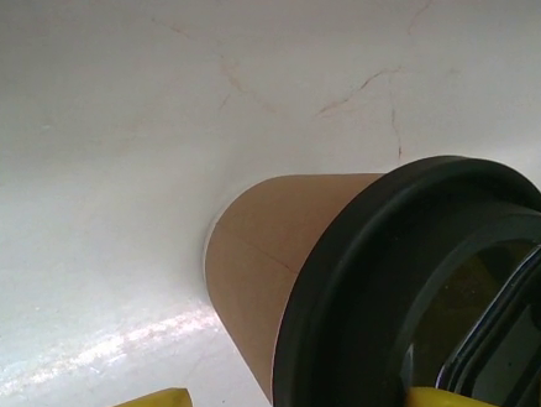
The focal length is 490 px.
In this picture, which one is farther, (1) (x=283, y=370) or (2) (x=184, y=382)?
(2) (x=184, y=382)

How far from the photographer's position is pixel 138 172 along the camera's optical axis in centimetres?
16.7

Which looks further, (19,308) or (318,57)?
(318,57)

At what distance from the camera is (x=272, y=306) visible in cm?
11.6

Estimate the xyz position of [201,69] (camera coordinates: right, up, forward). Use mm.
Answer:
(-23, 46, 171)

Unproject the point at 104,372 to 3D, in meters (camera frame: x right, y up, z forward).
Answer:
(-0.059, -0.060, 0.172)

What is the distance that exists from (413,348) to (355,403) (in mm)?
15

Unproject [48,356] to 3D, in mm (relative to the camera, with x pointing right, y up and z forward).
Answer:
(-75, -52, 163)

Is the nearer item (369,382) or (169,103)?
(369,382)

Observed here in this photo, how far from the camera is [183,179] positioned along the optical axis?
17.4cm

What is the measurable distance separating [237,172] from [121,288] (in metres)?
0.059

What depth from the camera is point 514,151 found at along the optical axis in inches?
9.69

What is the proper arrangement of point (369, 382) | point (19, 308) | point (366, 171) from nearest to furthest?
point (369, 382) → point (19, 308) → point (366, 171)

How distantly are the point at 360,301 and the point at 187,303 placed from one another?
0.105 metres

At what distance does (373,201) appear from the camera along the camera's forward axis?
96 mm

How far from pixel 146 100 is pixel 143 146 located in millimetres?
15

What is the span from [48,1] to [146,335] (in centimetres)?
11.3

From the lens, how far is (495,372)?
9.8cm

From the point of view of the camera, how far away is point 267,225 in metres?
0.143

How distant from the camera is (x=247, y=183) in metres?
0.185

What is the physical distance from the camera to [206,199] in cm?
17.9

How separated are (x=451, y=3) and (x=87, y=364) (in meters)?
0.208

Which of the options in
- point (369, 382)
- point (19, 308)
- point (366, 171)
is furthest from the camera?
point (366, 171)
